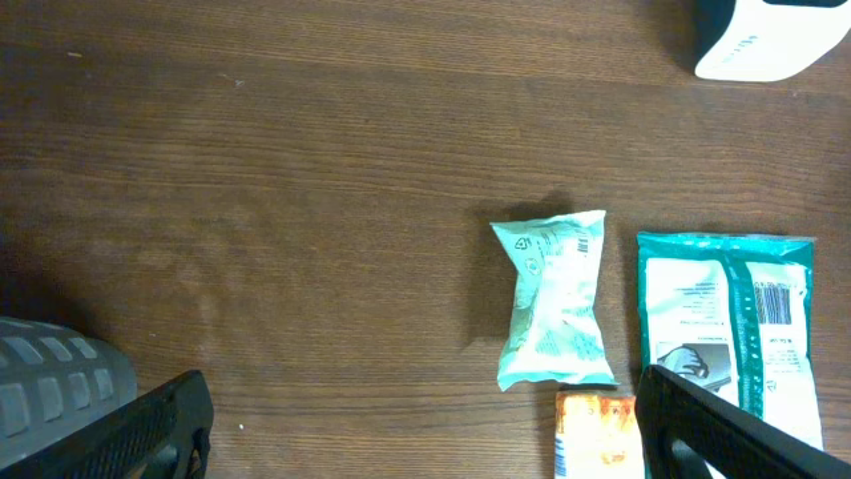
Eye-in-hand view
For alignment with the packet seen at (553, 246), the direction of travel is right.
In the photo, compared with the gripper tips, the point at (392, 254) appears higher.
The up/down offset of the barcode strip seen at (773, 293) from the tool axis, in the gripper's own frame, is 10.6 centimetres down.
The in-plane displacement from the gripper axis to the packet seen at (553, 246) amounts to 8.6 centimetres right and 6.0 centimetres down.
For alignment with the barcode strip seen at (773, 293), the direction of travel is right.
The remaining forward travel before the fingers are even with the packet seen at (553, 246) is 19.0 centimetres.
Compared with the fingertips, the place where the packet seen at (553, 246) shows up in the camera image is higher.
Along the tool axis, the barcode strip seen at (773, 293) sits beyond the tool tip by 20.3 centimetres.
